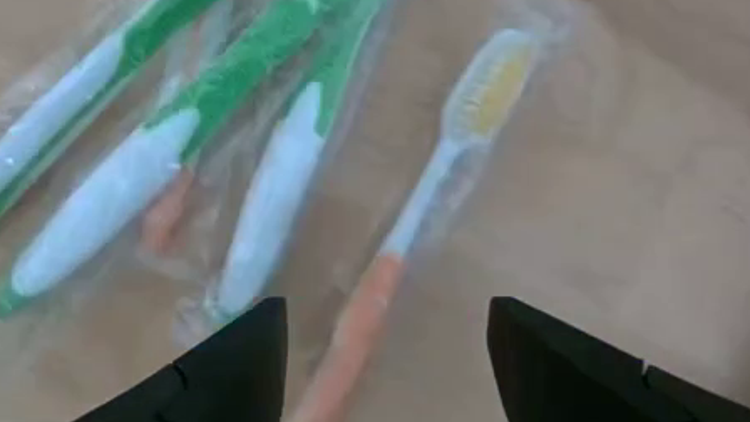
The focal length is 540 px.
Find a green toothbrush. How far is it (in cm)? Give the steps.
Position in the image: (77, 97)
Opposite edges: (70, 71), (106, 106)
Apparent size = √((106 − 70)² + (106 − 71)²) = 50 px
Actual size ≈ 1.2 cm
Depth = focal length × actual size / apparent size = 540 × 1.2 / 50 = 13.0 cm
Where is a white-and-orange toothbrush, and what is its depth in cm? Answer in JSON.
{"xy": [488, 91], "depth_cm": 14.7}
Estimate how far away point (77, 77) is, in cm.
13.8
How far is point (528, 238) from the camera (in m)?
0.151
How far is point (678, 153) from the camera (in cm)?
15.2
